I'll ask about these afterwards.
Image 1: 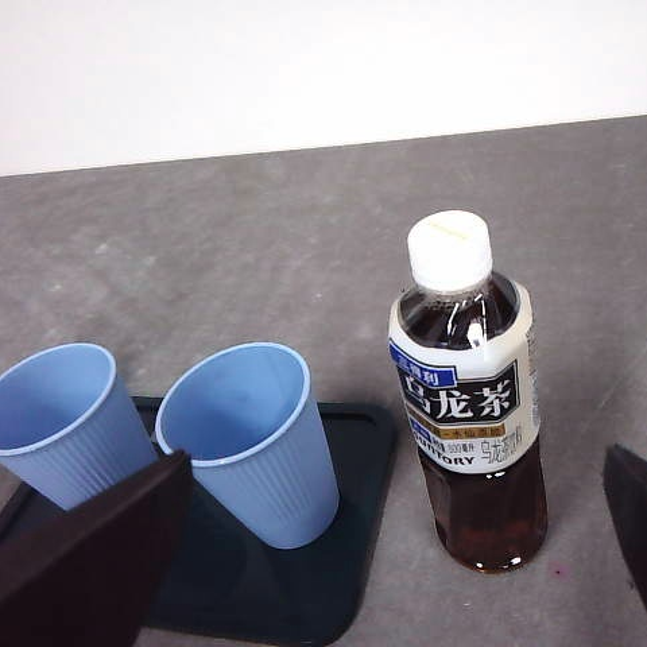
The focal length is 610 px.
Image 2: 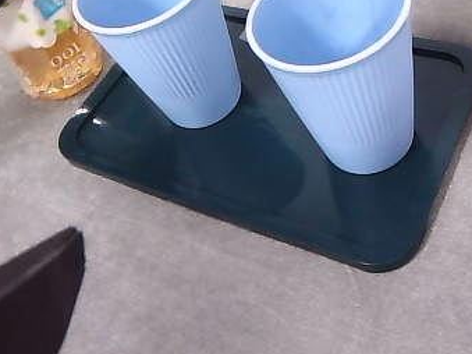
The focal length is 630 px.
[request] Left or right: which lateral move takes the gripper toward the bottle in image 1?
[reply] right
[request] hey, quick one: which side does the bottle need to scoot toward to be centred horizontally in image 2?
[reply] right
